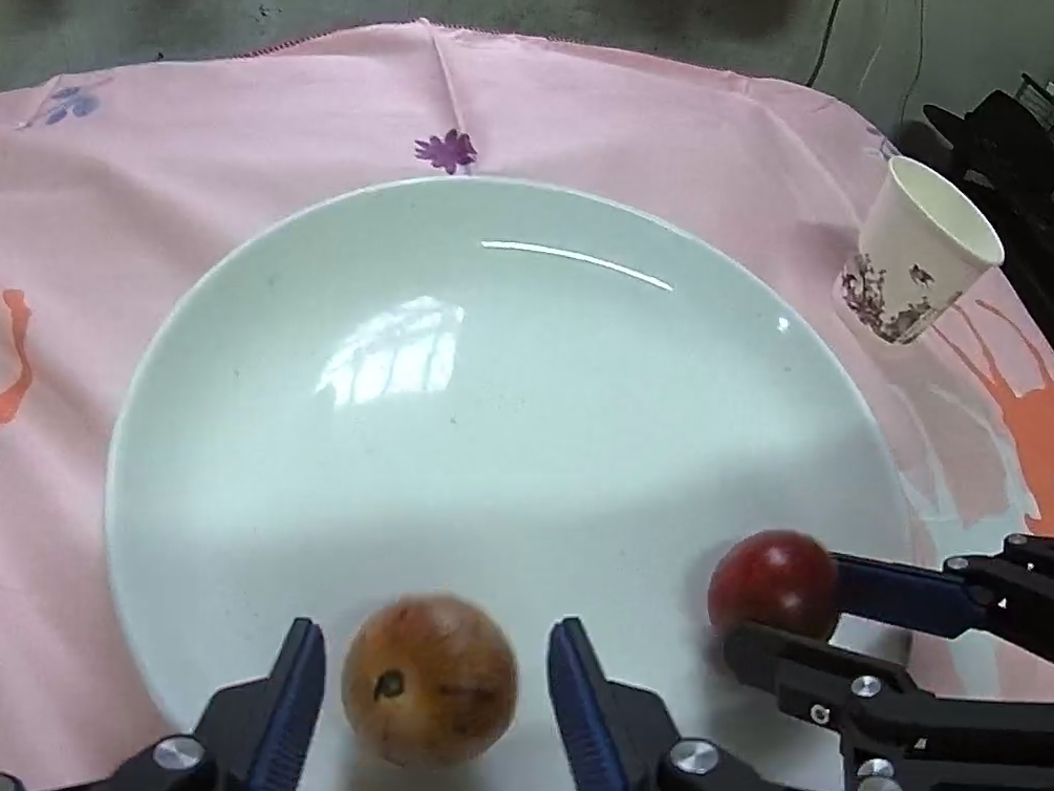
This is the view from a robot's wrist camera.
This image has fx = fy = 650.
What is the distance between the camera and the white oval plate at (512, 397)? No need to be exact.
Its depth is about 22 centimetres.
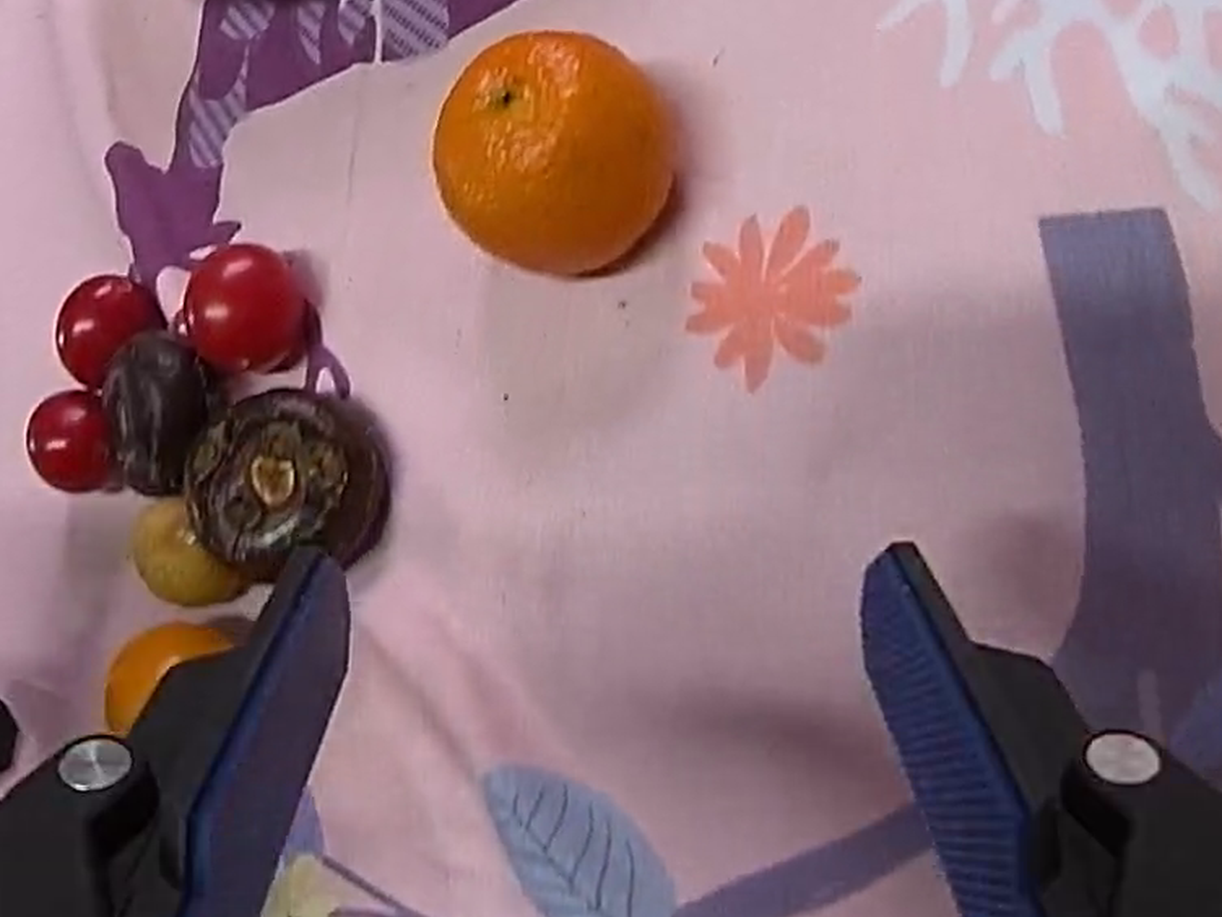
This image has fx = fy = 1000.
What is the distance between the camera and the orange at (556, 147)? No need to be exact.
Its depth is about 17 centimetres.
